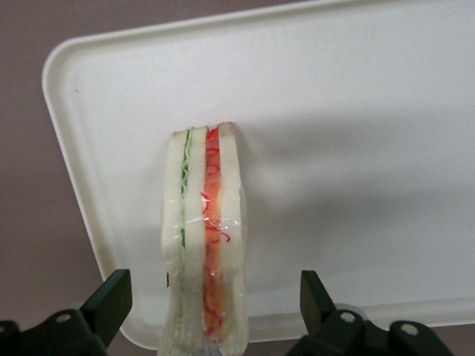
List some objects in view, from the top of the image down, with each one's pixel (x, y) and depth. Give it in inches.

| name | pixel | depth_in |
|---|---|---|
| white tray | [355, 120] | 8.3 |
| wrapped sandwich | [203, 244] | 6.5 |

